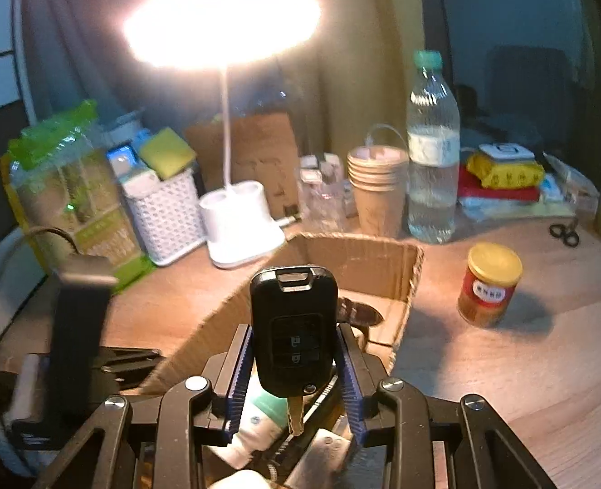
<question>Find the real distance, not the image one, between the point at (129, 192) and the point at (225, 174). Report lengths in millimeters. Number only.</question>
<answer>133</answer>
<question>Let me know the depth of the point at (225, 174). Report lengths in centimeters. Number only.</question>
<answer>36.6</answer>
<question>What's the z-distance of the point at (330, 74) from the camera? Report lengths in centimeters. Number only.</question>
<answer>40.3</answer>
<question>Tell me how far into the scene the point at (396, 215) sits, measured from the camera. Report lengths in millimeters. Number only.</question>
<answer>331</answer>
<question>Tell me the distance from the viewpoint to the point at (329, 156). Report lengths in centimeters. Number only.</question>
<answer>35.6</answer>
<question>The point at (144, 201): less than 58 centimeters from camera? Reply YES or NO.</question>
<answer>YES</answer>
